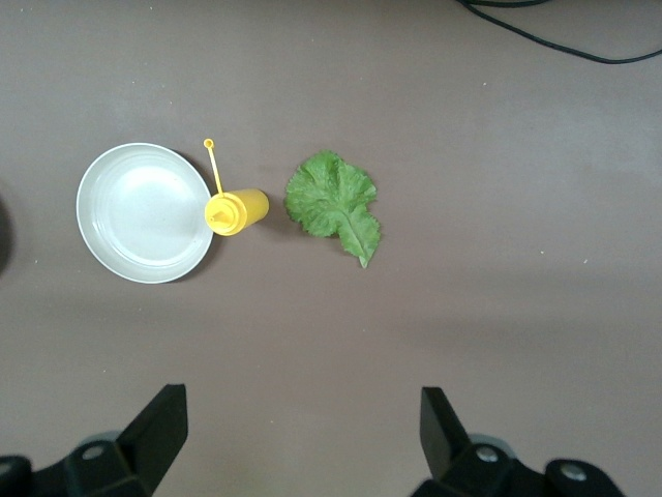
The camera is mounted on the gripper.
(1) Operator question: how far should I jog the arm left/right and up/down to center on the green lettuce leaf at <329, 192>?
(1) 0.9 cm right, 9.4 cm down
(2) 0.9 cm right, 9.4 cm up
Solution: 2
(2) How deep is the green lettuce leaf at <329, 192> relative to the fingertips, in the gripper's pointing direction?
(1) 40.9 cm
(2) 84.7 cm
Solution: 1
